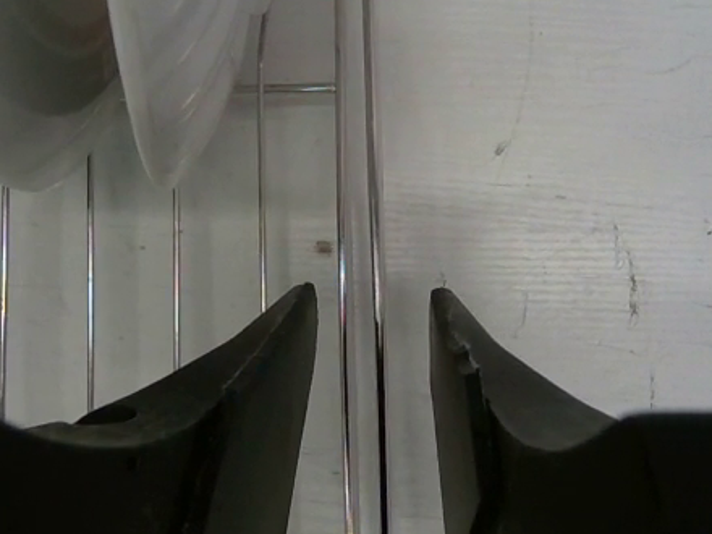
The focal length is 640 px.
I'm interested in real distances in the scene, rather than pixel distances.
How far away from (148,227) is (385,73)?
0.351ft

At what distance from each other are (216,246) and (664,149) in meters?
0.168

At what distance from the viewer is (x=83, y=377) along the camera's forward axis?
0.249 m

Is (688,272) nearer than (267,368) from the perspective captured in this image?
No

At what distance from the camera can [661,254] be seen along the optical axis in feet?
0.721

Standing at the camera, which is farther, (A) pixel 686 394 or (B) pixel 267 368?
(A) pixel 686 394

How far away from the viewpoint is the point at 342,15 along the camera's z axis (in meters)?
0.234

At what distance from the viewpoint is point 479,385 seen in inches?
3.49

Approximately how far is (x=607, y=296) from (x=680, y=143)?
0.202ft

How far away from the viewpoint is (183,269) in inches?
9.60

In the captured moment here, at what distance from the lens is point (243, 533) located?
78mm

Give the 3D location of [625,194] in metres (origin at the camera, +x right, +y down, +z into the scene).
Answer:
(0.097, -0.026, 0.221)

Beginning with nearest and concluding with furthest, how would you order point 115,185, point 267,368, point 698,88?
point 267,368
point 698,88
point 115,185

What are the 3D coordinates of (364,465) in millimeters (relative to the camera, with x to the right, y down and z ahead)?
(4, 72, 236)

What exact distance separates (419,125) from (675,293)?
11.0cm

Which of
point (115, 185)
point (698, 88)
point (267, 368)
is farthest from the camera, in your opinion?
point (115, 185)

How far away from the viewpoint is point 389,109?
232 mm

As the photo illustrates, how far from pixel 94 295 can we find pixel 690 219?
0.730ft

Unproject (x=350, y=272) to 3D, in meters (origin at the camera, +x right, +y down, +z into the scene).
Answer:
(-0.002, 0.002, 0.235)

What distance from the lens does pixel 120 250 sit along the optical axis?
24.7cm

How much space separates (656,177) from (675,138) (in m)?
0.016

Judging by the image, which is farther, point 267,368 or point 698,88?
point 698,88

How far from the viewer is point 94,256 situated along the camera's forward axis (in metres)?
0.248
